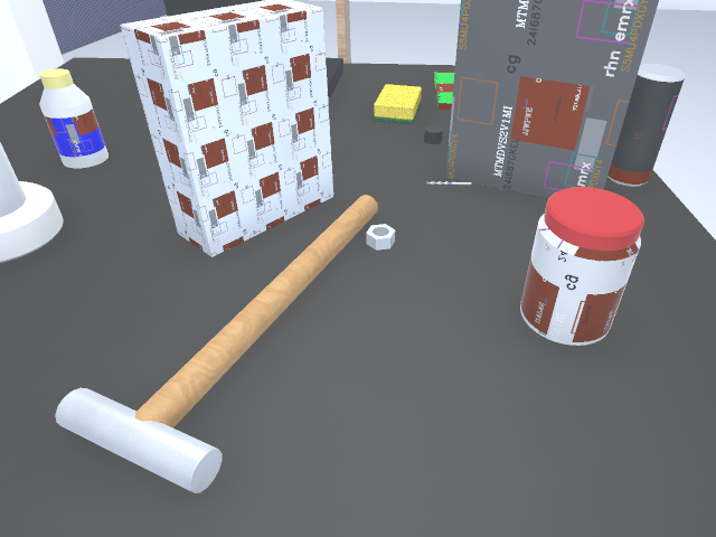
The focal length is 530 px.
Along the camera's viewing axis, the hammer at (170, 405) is 0.35 m out.
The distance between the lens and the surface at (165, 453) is 0.32 m.
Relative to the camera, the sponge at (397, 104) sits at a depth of 0.77 m.
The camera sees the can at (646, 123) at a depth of 0.57 m.
